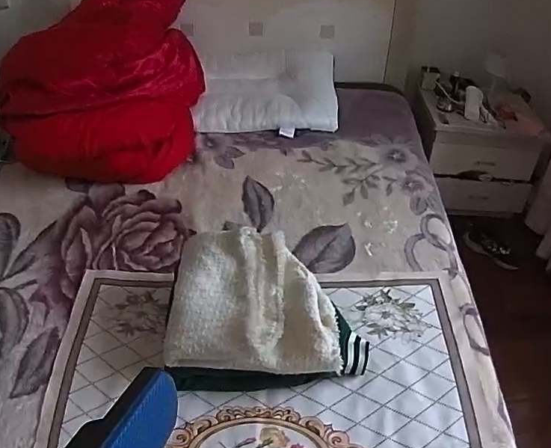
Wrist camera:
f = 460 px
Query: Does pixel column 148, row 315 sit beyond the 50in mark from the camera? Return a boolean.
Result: false
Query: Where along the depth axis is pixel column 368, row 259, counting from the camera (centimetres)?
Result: 98.7cm
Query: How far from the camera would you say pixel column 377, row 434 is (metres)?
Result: 0.685m
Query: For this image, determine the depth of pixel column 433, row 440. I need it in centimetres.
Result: 66.9cm
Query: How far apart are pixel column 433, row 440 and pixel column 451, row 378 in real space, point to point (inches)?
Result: 5.4in
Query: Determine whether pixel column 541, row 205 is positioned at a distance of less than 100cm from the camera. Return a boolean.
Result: false
